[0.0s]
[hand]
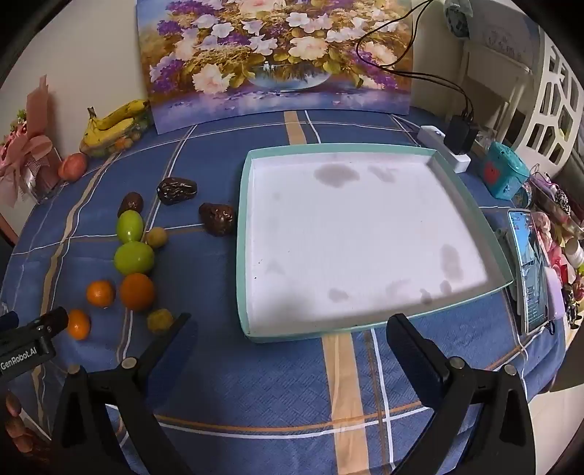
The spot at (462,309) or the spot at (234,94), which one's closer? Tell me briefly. The spot at (462,309), it seems.
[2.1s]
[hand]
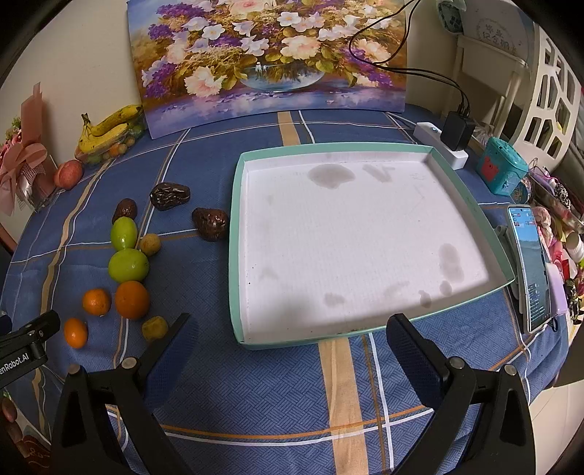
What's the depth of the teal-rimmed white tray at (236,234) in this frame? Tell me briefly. Approximately 20.0 cm.
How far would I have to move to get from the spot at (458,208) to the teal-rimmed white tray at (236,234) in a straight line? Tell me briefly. Approximately 28.1 cm.
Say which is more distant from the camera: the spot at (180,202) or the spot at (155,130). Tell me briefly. The spot at (155,130).
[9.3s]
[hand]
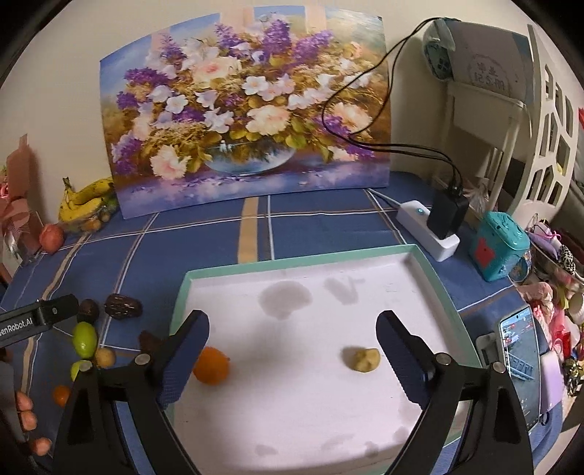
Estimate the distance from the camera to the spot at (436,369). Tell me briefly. Around 6.0 cm.
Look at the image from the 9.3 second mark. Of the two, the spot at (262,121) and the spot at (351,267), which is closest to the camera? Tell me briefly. The spot at (351,267) is closer.
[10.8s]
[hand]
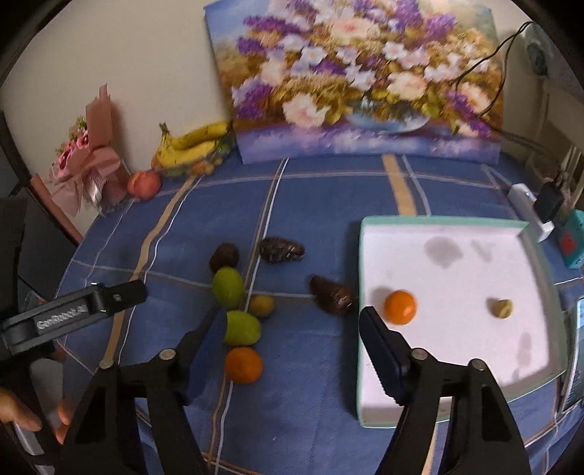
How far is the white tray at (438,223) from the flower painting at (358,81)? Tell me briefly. They're about 27.7 cm apart.
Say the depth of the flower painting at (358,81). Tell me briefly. It's 29.7 cm away.
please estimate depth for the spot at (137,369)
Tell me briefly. Somewhere near 6.0 cm.
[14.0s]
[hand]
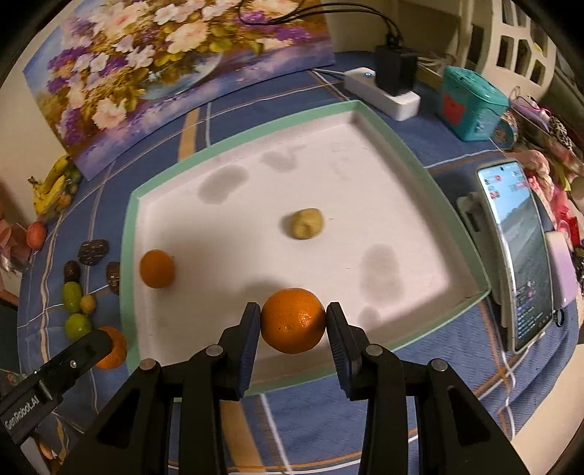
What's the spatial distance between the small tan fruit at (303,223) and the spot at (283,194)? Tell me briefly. Approximately 5.3 cm.
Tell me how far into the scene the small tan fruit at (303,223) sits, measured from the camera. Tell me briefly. 16.2 cm.
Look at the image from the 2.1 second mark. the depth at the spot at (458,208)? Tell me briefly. I'd say 23.5 cm.
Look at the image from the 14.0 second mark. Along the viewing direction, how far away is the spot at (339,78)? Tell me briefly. Looks like 28.5 cm.
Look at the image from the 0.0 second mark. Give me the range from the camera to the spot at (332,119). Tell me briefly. I'd estimate 37.0 cm.
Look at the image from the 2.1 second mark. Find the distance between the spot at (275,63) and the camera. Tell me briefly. That's 32.0 cm.
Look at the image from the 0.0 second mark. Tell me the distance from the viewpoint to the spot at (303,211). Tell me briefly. Its depth is about 24.4 cm.
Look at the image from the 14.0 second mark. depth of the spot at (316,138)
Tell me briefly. The depth is 22.1 cm.
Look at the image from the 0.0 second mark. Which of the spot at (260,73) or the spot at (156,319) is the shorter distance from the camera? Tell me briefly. The spot at (156,319) is closest.
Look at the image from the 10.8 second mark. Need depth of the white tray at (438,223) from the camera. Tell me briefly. The depth is 24.1 cm.
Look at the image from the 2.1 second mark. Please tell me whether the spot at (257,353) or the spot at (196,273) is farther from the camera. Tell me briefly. The spot at (196,273) lies farther out.
